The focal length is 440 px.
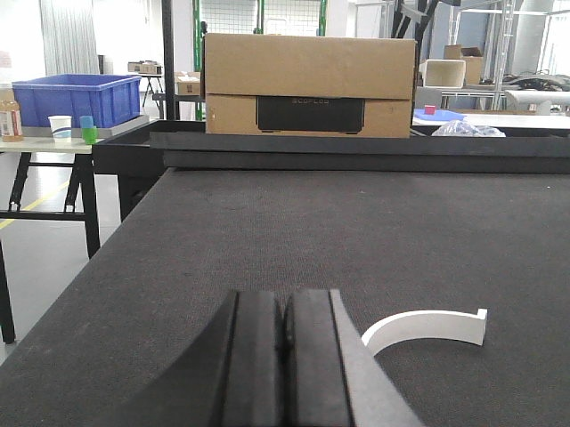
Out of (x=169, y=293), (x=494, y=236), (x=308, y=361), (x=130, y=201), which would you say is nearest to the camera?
(x=308, y=361)

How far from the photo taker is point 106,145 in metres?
1.35

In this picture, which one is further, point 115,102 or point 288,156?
point 115,102

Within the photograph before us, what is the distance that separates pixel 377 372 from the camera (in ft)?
0.27

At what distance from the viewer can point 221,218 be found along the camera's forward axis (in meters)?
0.68

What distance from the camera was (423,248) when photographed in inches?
23.11

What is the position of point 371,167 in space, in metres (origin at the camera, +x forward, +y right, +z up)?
(0.991, 0.218, 0.059)

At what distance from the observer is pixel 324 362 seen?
83 mm

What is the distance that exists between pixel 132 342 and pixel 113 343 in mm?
16

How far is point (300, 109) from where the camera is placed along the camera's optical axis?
97.5 cm

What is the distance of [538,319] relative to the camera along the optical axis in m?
0.43

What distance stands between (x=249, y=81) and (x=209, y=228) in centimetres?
43.1

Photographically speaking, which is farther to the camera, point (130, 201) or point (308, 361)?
point (130, 201)

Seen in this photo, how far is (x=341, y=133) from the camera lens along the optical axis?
3.242 ft

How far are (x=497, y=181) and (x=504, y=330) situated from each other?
592 mm

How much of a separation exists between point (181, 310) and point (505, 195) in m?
0.67

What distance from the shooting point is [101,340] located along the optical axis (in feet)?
1.26

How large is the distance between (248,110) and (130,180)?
65.8cm

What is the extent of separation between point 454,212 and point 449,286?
0.28 m

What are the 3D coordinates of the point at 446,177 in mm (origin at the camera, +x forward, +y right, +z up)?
(951, 370, 36)

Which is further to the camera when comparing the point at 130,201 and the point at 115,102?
the point at 115,102

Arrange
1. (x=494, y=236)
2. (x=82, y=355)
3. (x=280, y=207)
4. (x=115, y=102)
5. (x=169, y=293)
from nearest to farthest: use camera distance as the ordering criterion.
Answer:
1. (x=82, y=355)
2. (x=169, y=293)
3. (x=494, y=236)
4. (x=280, y=207)
5. (x=115, y=102)

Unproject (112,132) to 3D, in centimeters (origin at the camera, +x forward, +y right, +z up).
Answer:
(155.7, -57.3, 21.6)
